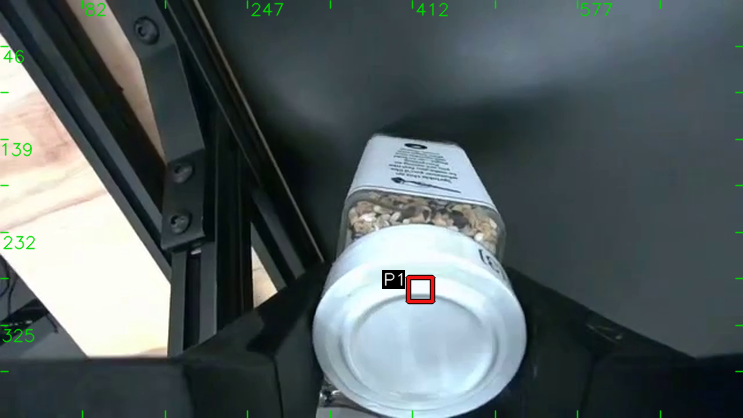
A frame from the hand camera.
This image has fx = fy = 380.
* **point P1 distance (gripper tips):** 3.5 centimetres
